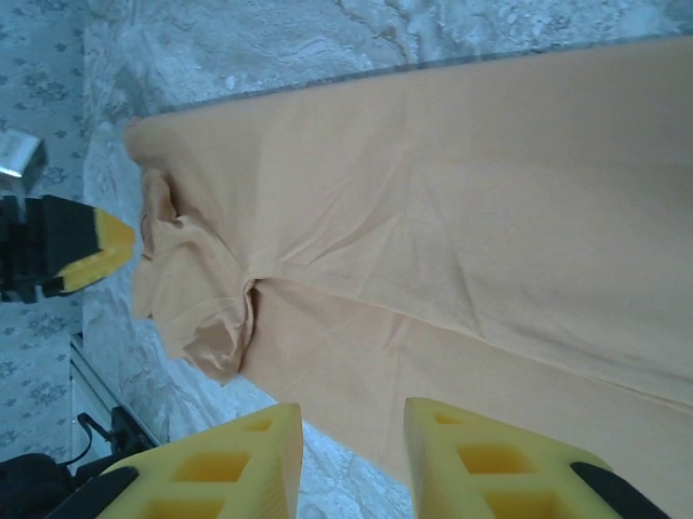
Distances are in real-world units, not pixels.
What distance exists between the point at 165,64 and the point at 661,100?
393 millimetres

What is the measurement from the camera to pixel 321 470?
10.84 inches

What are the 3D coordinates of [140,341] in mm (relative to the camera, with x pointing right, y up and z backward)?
(-233, -91, -472)

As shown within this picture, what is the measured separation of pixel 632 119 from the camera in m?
0.149

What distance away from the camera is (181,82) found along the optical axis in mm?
371

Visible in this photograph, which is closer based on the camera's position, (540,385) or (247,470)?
(247,470)

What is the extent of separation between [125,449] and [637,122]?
57.8 cm

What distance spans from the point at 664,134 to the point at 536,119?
44 millimetres

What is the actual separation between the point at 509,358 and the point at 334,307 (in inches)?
4.28

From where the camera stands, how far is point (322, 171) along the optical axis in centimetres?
25.6

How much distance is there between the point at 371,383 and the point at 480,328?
77mm

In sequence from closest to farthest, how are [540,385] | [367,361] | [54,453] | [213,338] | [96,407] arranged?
[540,385]
[367,361]
[213,338]
[96,407]
[54,453]

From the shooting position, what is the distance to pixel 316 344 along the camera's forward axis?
0.270 meters

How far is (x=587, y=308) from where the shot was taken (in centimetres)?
16.2

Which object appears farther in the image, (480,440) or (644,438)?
(644,438)

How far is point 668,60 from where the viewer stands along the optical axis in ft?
0.462

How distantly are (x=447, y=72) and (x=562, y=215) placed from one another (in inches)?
3.35

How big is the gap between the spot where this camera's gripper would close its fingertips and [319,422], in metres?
0.194

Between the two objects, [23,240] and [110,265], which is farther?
[110,265]

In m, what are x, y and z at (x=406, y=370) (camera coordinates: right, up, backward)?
(0.031, -0.058, -0.223)

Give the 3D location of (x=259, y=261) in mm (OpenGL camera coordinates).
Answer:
(-64, -1, -306)

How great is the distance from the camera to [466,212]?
19.4cm

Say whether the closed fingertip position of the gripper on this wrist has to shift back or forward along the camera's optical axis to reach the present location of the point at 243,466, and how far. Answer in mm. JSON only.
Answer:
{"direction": "back", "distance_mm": 21}

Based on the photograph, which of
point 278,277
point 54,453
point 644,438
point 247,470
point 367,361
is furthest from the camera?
point 54,453

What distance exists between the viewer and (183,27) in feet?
1.190

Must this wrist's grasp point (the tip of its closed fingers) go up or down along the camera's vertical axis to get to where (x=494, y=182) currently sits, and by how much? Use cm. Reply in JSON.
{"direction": "up", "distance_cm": 7.0}

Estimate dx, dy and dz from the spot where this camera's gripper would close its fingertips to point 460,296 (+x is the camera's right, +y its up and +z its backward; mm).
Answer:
(52, 18, -106)
